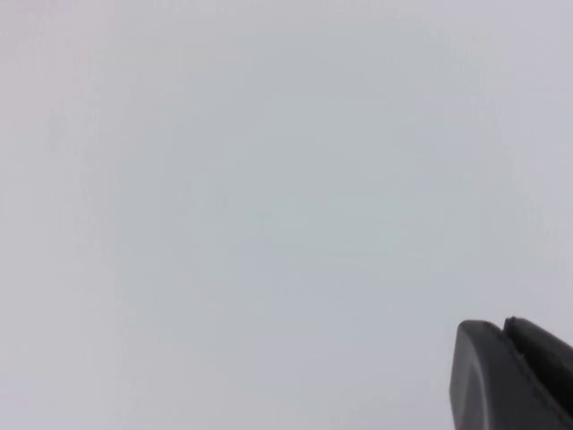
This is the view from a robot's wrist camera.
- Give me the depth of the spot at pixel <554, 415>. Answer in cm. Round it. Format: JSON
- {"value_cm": 8}
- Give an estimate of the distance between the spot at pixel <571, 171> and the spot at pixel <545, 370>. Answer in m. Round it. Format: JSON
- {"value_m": 0.38}
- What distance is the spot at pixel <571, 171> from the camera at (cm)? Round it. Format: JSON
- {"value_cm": 42}
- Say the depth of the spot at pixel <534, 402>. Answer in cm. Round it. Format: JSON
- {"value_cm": 8}
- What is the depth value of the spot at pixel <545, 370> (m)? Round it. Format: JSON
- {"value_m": 0.09}
